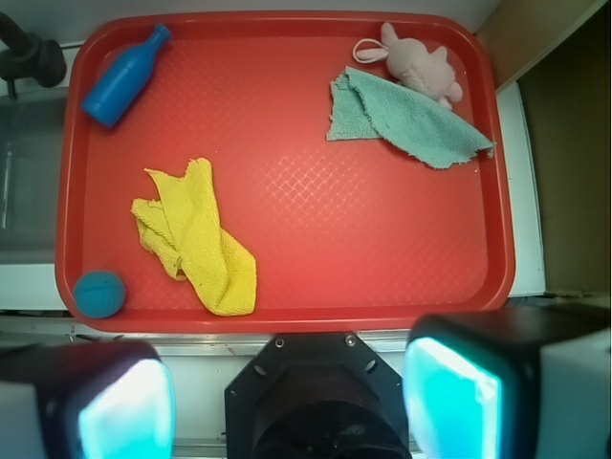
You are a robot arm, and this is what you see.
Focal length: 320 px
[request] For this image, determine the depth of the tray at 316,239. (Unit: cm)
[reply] 29.5 cm
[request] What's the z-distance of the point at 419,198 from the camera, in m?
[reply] 0.300 m
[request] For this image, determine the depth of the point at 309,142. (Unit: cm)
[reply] 30.2 cm
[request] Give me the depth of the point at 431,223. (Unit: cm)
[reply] 29.8 cm
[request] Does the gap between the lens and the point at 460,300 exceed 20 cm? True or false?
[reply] True
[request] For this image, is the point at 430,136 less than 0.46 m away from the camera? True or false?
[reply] True
